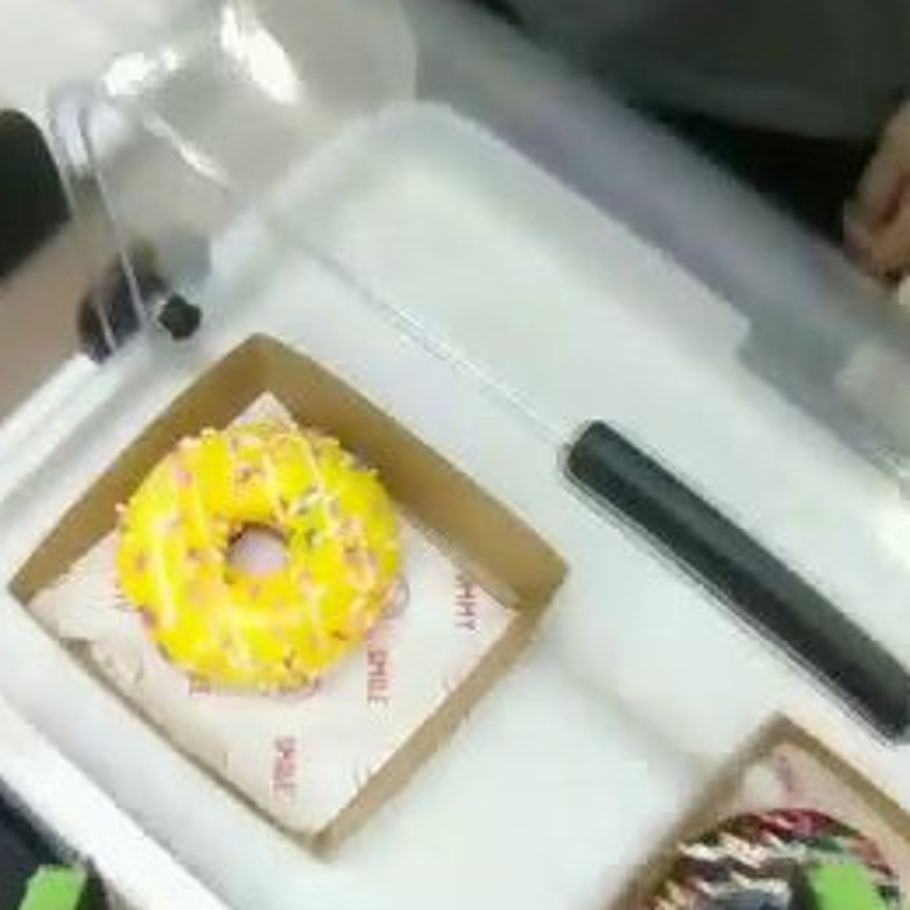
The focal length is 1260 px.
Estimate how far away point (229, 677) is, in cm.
39.9
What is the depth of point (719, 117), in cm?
58.5
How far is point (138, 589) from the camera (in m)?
0.402
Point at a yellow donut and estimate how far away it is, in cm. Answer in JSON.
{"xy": [267, 631], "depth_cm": 39.4}
